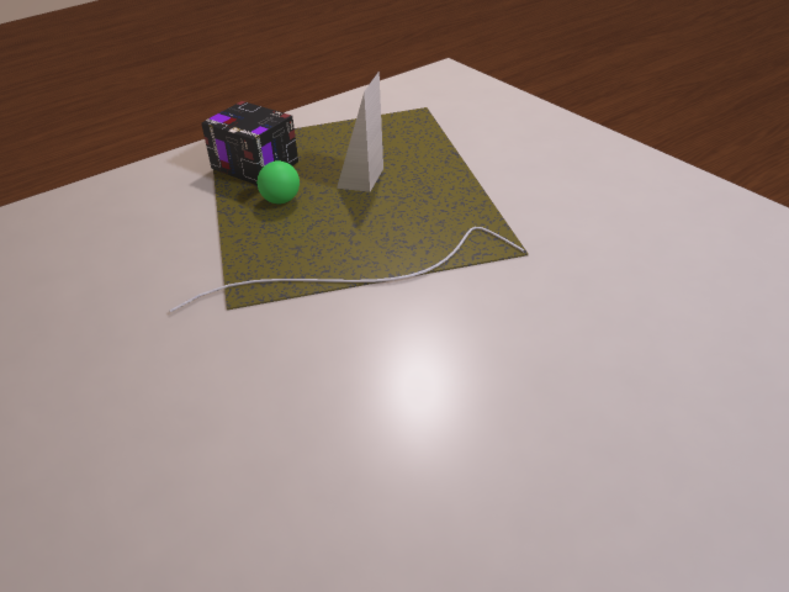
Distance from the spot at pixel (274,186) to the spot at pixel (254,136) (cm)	9
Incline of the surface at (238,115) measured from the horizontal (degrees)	0
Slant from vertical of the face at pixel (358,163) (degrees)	0
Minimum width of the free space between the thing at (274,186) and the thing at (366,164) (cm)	6
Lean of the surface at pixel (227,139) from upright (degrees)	0
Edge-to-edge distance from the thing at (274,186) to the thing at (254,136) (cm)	2
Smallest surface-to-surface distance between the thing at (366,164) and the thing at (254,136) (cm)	8
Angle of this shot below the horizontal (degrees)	40
